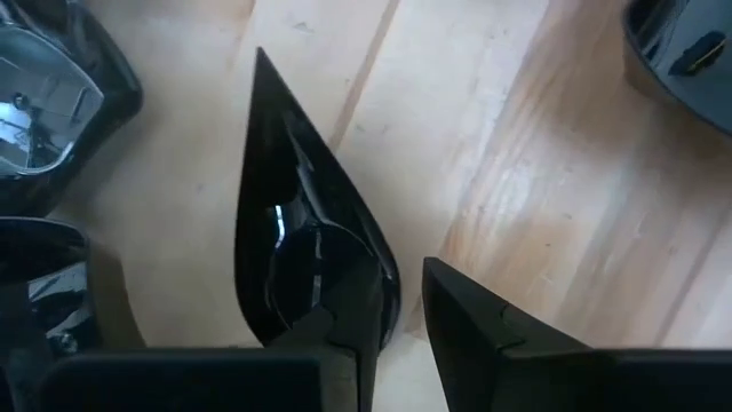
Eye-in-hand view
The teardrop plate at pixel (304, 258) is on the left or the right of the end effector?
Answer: left
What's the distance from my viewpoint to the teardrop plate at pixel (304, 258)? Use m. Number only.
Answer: 0.109
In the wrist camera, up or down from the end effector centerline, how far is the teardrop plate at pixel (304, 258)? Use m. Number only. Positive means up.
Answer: 0.003
